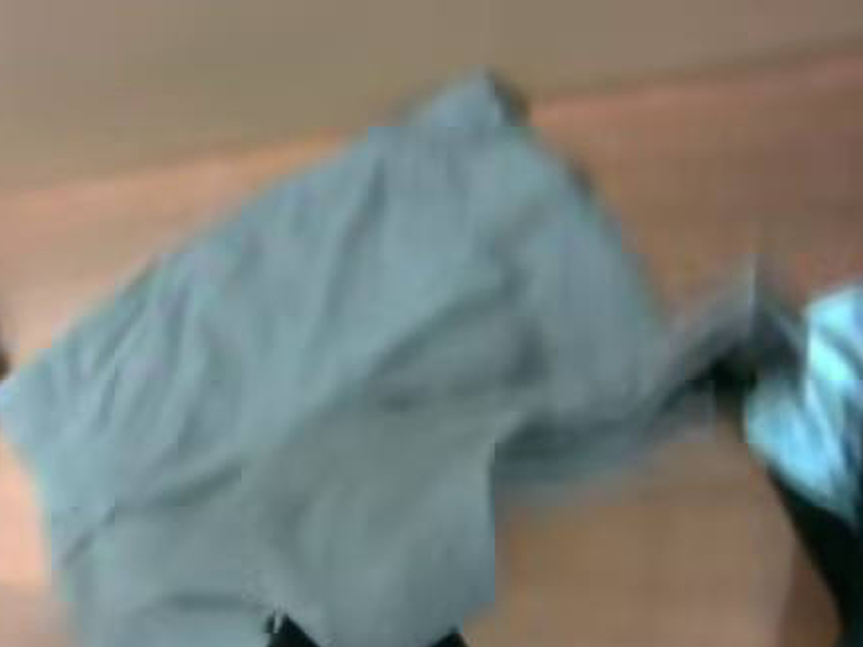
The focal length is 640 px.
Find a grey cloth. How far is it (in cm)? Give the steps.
Pixel: (396, 353)
Endpoints: (72, 621), (607, 220)
Span in the image = √((607 − 72)² + (621 − 220)²) = 669 px
True span ≈ 48.4 cm
Distance from the camera = focal length × true span ÷ span in the image = 640 × 48.4 ÷ 669 = 46.3 cm
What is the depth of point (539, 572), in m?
0.380
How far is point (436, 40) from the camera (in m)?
0.422
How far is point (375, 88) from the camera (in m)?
0.474
